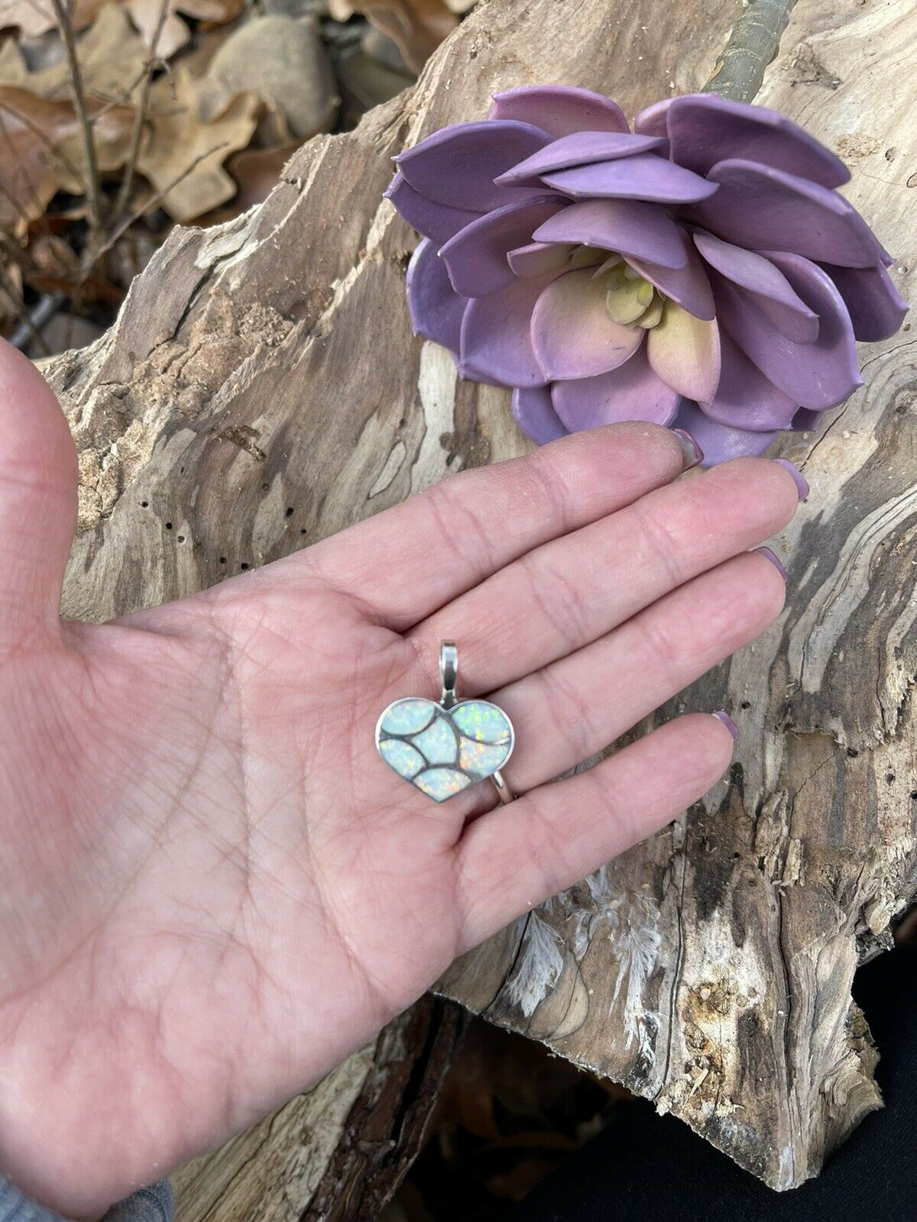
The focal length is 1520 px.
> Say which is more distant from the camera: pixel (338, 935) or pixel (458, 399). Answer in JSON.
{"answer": "pixel (458, 399)"}
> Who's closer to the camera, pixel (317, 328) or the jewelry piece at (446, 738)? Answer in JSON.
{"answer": "jewelry piece at (446, 738)"}
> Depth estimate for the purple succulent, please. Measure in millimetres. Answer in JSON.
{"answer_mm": 282}
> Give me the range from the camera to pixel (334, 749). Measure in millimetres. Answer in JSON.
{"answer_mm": 303}
